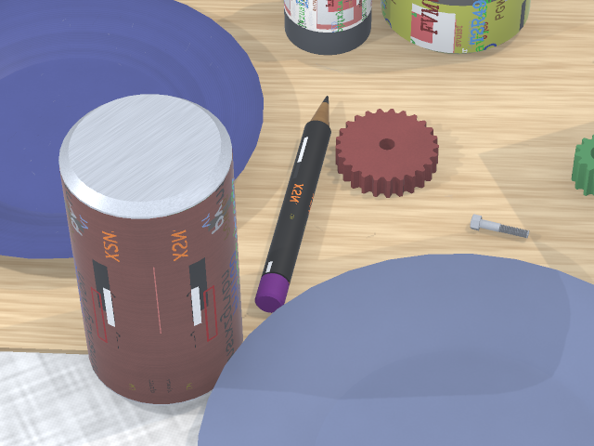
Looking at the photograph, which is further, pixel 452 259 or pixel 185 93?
pixel 185 93

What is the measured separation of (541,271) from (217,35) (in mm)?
211

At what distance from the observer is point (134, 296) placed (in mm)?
704

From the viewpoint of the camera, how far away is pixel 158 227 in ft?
2.216

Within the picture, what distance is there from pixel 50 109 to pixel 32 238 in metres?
0.093

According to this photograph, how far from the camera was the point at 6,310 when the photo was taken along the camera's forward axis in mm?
796

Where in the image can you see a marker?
(294, 212)

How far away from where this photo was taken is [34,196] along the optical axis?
83.7 cm

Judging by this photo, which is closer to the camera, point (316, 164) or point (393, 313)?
point (393, 313)

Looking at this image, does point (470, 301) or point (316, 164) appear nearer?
point (470, 301)

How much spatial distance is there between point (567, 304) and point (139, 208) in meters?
0.207

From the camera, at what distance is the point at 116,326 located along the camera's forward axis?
722 mm

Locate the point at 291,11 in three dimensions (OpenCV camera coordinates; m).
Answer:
(-0.003, -0.104, 0.897)

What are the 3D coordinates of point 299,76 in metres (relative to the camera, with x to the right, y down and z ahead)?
(0.001, -0.072, 0.896)

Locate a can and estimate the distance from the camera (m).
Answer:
[154,245], 0.682 m

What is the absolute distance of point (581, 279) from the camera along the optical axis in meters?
0.803

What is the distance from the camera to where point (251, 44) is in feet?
2.994

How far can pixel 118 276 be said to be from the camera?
0.698 meters

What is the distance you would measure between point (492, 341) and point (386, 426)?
2.48 inches
